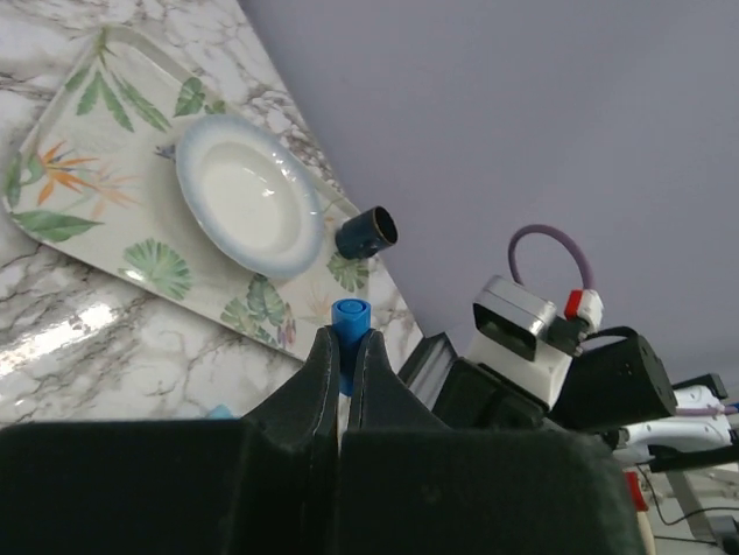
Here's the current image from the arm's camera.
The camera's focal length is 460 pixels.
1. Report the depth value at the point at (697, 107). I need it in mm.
614mm.
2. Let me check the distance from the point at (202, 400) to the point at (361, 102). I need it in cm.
56.4cm.
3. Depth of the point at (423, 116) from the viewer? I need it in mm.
754mm.
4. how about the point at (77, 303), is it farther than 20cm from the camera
Yes.
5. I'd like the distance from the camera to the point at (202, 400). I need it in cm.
44.0cm.
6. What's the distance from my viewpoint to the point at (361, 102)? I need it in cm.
78.6cm.
